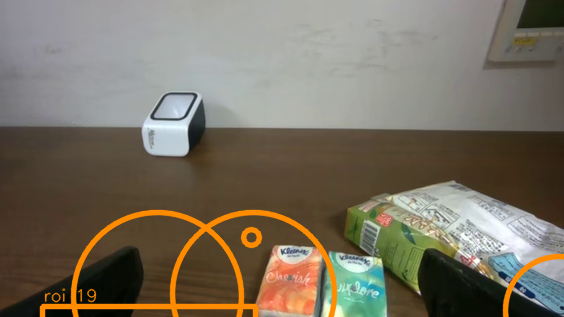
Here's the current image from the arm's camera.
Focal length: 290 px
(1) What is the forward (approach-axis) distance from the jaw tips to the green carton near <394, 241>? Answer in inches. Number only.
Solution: 5.6
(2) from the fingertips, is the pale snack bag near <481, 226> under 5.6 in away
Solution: no
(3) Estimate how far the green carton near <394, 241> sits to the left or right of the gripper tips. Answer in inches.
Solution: right: 4.3
